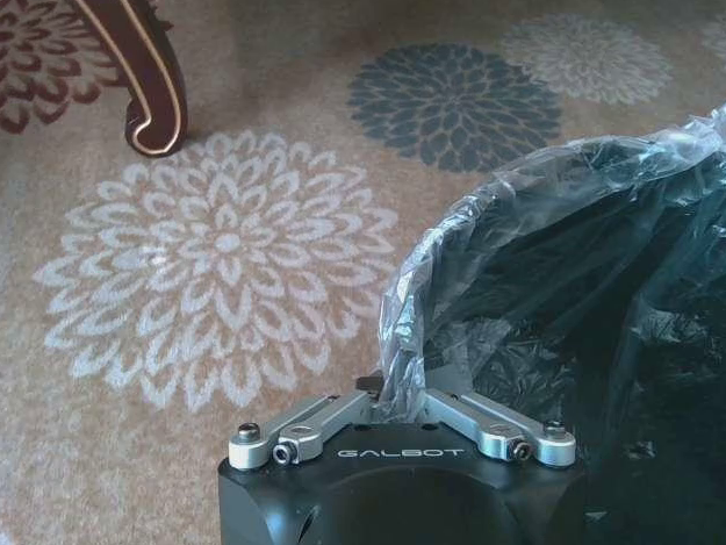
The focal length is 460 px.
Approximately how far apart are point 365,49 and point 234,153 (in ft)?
1.240

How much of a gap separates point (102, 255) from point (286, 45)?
1.794ft

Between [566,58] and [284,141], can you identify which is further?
[566,58]

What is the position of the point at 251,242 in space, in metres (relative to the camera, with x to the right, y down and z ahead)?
(-0.146, -0.039, 0.602)

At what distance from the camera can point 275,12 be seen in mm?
960

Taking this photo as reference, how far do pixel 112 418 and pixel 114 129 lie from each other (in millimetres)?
474

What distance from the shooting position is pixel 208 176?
0.669m

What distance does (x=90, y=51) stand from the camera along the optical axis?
2.750 feet

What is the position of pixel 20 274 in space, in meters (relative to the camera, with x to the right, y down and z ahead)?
(-0.418, 0.003, 0.553)

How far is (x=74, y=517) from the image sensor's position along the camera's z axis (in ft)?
1.334

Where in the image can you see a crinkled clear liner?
(501, 226)

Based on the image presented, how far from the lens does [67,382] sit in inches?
18.84

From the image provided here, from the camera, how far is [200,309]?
0.539 metres

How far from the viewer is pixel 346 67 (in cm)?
85.3

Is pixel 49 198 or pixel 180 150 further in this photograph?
pixel 180 150

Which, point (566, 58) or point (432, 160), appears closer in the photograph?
point (432, 160)

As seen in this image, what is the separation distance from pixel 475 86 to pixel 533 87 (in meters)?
0.110

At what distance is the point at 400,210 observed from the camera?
650mm
